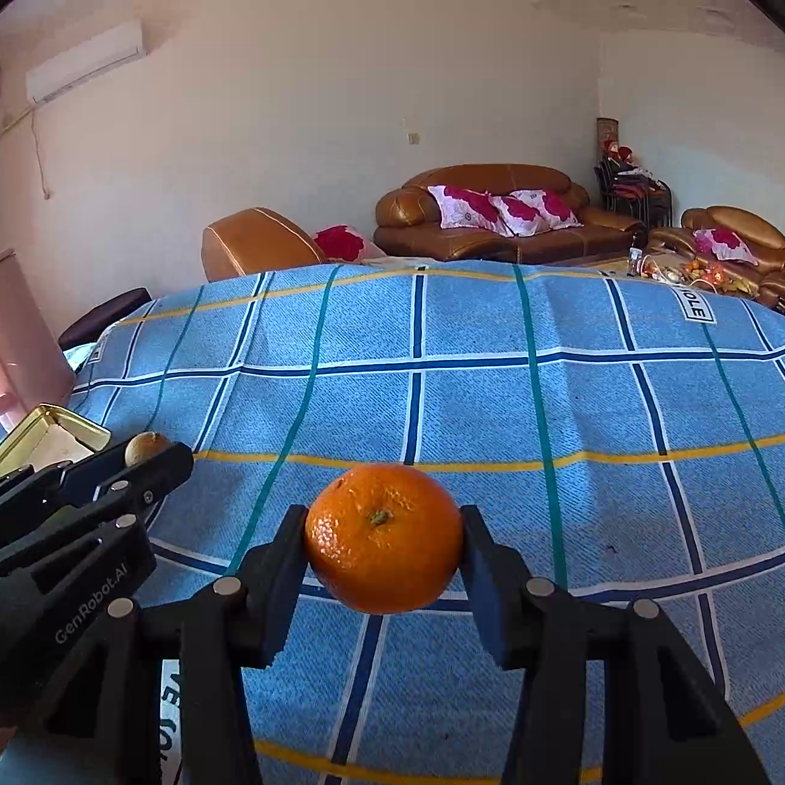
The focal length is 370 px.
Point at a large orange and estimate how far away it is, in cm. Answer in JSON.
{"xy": [384, 532], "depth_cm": 9.2}
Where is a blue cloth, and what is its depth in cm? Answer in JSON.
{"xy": [697, 425], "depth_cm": 17.4}
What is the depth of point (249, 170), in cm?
187.9
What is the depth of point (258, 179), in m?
1.943
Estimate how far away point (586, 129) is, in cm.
255.8
